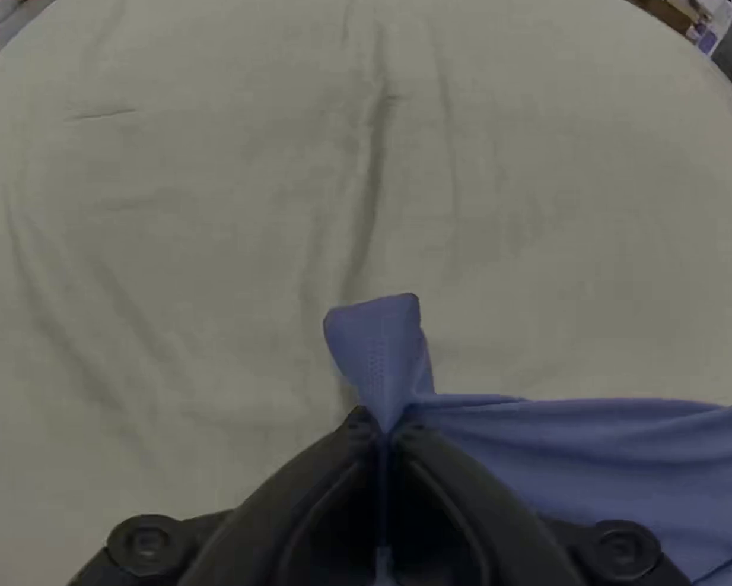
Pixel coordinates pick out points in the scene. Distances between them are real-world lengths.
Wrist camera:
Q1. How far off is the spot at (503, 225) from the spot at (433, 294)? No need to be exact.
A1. about 6 cm

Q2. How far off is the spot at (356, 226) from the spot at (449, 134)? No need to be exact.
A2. about 9 cm

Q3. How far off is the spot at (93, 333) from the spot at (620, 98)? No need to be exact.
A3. about 48 cm

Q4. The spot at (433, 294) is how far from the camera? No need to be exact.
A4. about 16 cm

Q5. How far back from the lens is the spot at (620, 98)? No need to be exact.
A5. about 25 cm

